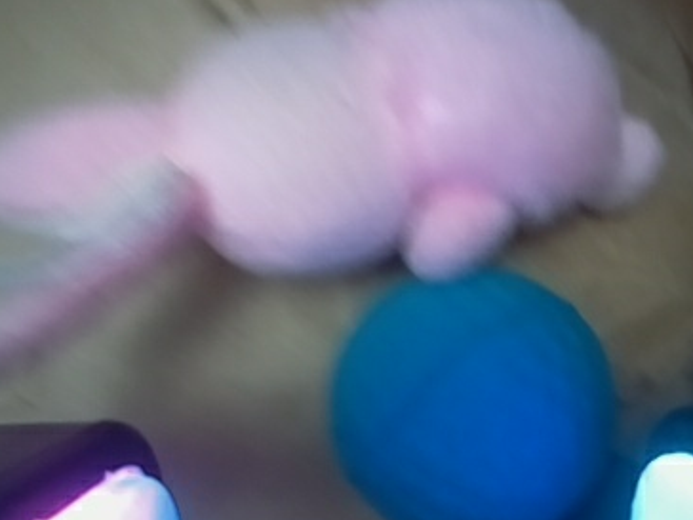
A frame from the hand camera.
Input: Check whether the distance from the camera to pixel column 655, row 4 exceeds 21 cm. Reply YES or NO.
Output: NO
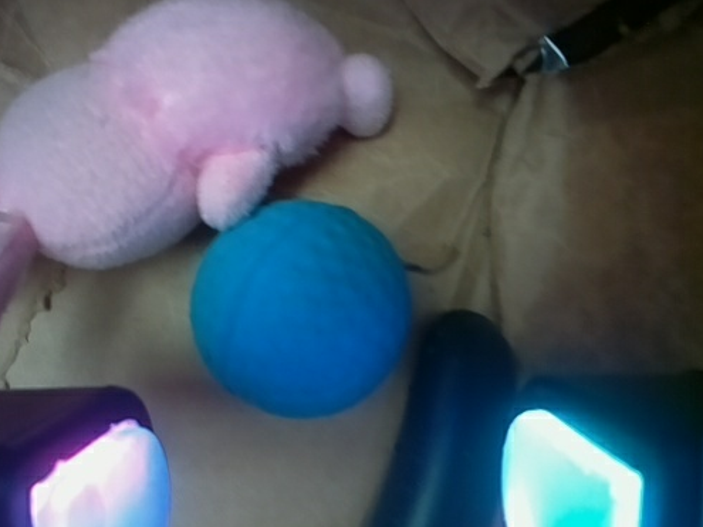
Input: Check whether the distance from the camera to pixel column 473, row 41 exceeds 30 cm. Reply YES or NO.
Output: NO
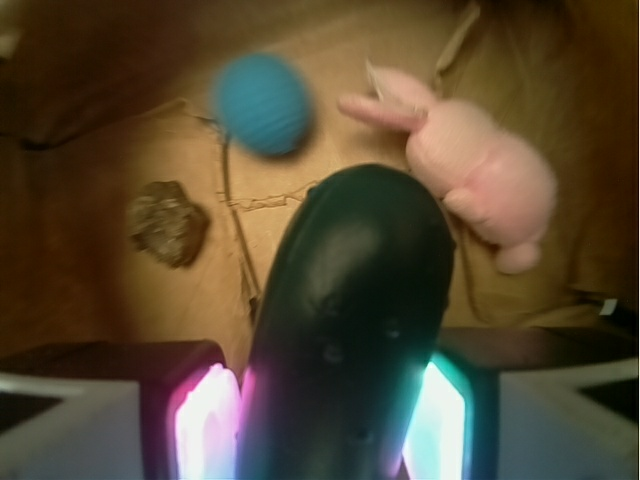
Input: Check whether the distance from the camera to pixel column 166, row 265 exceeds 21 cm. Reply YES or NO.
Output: NO
